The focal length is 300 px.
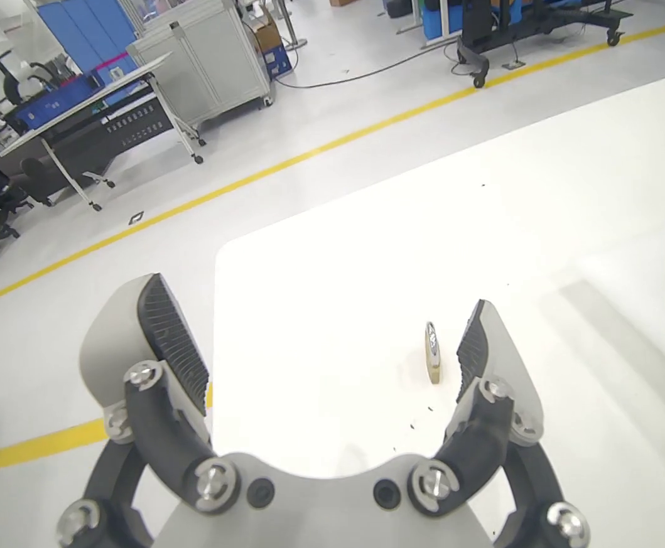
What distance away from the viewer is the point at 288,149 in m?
2.203

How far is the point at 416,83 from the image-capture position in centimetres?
225.6

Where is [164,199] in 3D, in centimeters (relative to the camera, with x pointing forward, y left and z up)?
(230.4, 130.3, 57.7)

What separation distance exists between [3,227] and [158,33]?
2659mm

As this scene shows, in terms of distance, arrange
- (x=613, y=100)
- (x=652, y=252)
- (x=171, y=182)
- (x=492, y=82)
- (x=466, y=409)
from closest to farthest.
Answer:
(x=466, y=409) < (x=652, y=252) < (x=613, y=100) < (x=492, y=82) < (x=171, y=182)

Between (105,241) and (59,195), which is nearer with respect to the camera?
(105,241)

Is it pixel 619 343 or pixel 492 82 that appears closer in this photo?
pixel 619 343

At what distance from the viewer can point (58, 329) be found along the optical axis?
5.600 feet

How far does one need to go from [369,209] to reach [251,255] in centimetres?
19.1

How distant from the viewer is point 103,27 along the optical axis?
4.575 meters

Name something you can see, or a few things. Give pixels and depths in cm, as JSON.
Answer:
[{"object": "grey desk", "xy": [64, 120], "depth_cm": 220.4}]

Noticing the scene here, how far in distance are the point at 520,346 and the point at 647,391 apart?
0.103m

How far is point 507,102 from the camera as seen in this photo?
5.831ft

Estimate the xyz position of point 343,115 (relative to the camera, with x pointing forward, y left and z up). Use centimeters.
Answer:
(227.9, -8.4, 119.1)

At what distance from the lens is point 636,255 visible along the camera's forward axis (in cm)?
30.1

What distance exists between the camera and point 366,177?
172.6 centimetres

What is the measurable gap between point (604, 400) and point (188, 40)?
3231mm

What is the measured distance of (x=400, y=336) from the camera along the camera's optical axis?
322mm
